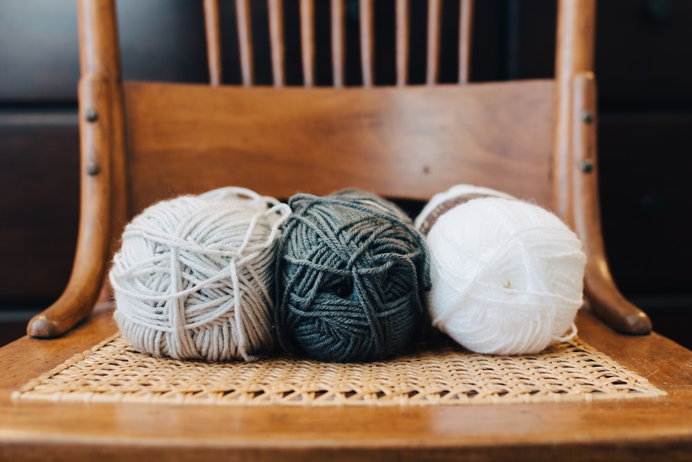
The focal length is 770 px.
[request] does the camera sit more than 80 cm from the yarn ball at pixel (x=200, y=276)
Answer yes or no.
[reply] No.
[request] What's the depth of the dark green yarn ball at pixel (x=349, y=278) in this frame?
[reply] ~41.5 cm.
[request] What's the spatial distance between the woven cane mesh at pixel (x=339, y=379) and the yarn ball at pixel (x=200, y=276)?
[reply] ~9.3 cm.
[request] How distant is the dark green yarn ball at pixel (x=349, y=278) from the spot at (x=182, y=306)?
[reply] ~9.1 cm.
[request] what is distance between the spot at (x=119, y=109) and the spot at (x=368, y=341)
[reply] ~26.5 cm.
